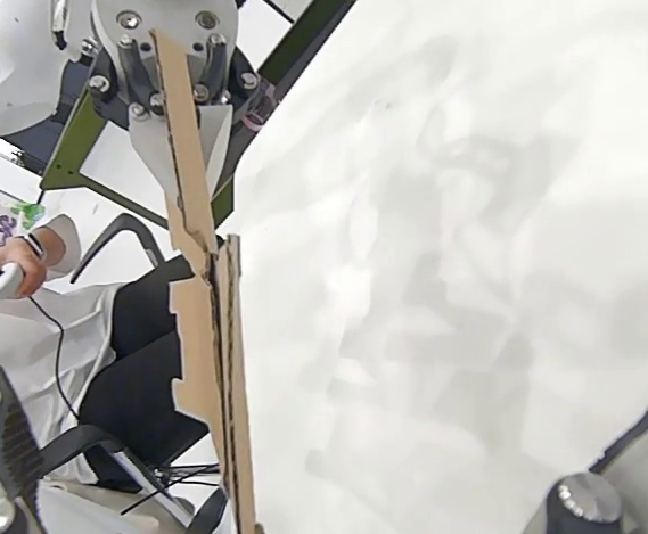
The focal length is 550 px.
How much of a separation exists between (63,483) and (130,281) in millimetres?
406

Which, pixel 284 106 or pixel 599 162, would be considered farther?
pixel 284 106

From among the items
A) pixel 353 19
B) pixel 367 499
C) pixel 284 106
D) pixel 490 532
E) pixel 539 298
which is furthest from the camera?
pixel 284 106

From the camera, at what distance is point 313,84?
625 mm

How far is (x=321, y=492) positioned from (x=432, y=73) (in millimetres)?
327

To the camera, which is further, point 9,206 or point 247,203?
point 9,206

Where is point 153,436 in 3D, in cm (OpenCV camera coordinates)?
(-27.4, 26.4, 84.2)

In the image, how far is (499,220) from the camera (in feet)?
1.060

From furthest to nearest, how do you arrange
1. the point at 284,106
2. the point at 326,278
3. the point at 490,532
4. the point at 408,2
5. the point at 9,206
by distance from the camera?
1. the point at 9,206
2. the point at 284,106
3. the point at 408,2
4. the point at 326,278
5. the point at 490,532

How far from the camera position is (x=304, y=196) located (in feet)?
1.759

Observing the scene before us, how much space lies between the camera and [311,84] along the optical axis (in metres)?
0.631

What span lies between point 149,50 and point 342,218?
0.225 metres

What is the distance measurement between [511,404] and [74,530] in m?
0.437

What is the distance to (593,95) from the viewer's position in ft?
0.995

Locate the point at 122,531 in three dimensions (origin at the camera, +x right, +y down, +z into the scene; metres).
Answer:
(-0.227, 0.292, 0.574)

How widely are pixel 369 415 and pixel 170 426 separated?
0.578 meters

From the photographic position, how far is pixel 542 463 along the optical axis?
0.239m

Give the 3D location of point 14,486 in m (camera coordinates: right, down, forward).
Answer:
(-0.051, 0.036, 0.084)

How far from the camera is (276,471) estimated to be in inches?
15.97

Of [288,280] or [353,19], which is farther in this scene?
[353,19]

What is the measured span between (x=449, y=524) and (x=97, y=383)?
0.755m

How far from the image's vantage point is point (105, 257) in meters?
1.093

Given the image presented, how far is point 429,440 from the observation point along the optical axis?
0.299 meters
